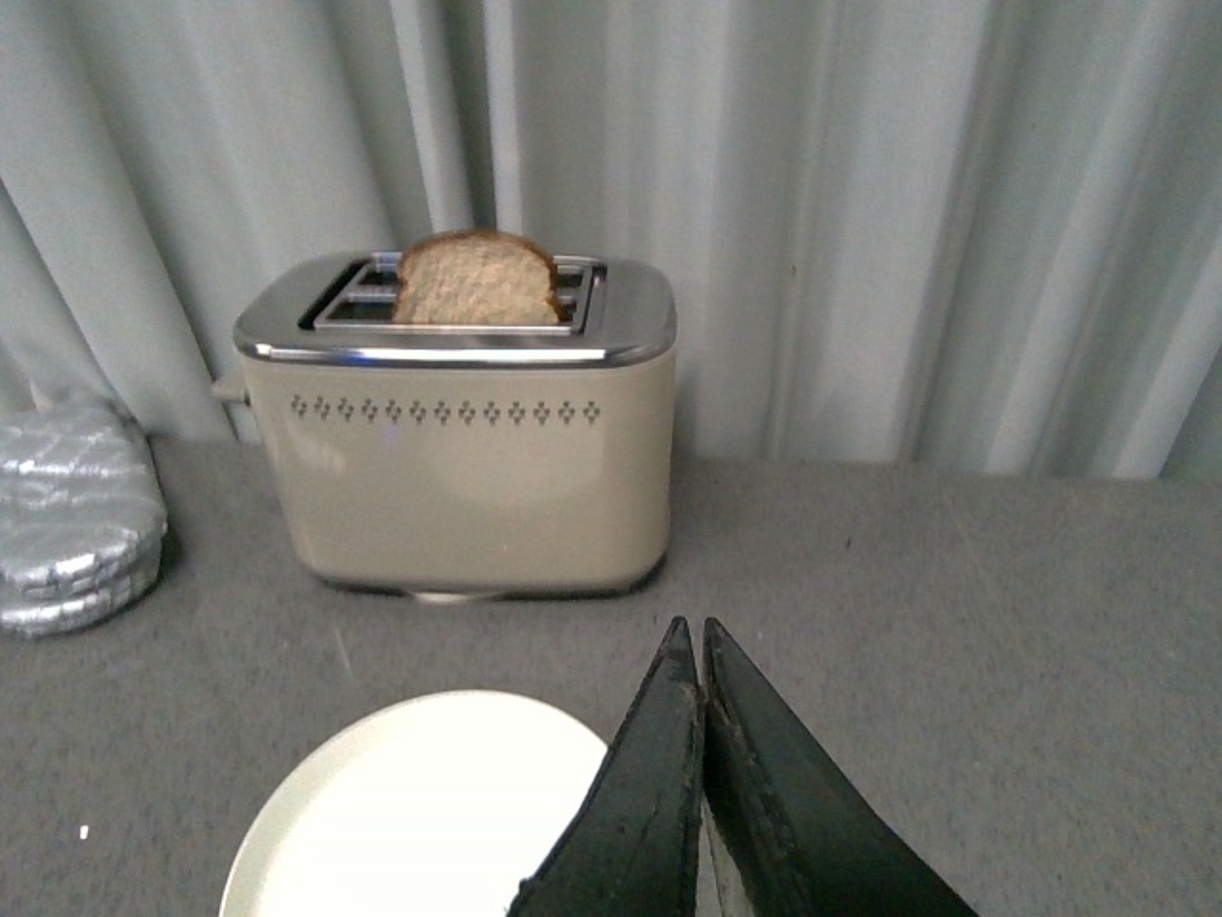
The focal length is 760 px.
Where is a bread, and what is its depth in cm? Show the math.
Location: (472, 276)
Opposite edges: (400, 277), (556, 277)
Size in the image = 556 - 400 = 156 px
Real size ~ 9.1 cm
Distance from the camera = focal length * real size / size in the image = 760 * 9.1 / 156 = 44.3 cm
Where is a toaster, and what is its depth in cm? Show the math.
Location: (451, 459)
Opposite edges: (256, 420), (671, 429)
Size in the image = sqrt((671 - 256)**2 + (429 - 420)**2) = 415 px
Real size ~ 23.7 cm
Distance from the camera = focal length * real size / size in the image = 760 * 23.7 / 415 = 43.4 cm
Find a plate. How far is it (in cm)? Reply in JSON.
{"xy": [440, 801], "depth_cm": 37.7}
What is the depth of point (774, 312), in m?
0.62
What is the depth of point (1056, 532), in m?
0.56
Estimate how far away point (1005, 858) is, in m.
0.35
